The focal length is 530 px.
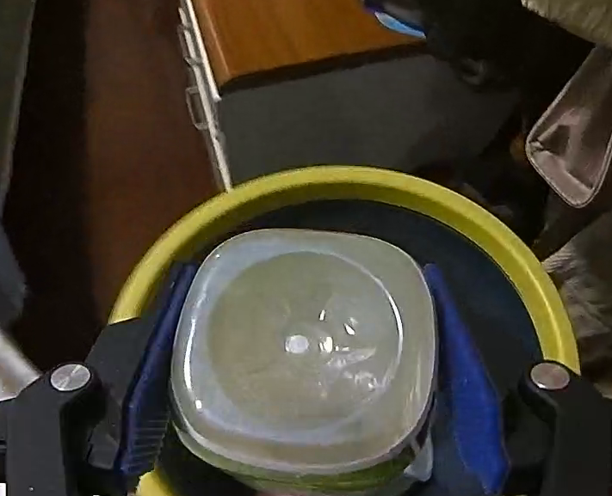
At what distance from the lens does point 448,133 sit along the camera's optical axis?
0.714 m

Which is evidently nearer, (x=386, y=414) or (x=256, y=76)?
(x=386, y=414)

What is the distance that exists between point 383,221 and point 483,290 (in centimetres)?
7.3

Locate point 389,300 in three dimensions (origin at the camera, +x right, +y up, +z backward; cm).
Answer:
(1.5, -1.0, -9.8)

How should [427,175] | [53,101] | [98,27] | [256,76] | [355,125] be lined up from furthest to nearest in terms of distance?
1. [98,27]
2. [53,101]
3. [427,175]
4. [355,125]
5. [256,76]

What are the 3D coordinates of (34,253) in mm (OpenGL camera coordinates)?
(-629, -34, -1123)

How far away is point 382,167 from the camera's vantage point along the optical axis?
73.2 centimetres

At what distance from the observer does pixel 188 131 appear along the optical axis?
1.334m

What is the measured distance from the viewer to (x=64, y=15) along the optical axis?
162.6cm

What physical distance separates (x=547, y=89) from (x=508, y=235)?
180 mm

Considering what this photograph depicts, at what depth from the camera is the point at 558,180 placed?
357 millimetres

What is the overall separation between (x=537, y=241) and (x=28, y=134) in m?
1.309

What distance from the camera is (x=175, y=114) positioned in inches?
53.78

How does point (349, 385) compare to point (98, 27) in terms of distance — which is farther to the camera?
point (98, 27)

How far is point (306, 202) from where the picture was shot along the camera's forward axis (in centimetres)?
30.7

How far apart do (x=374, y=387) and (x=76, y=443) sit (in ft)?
0.159

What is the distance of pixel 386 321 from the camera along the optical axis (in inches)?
3.74

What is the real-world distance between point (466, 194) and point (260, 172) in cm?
29.6

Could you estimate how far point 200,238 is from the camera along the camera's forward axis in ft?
0.936

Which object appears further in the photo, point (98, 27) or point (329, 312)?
point (98, 27)

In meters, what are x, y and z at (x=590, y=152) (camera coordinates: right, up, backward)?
(0.197, 0.058, -0.324)

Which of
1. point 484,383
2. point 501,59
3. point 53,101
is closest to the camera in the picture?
point 484,383

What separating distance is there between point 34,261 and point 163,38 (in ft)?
2.764
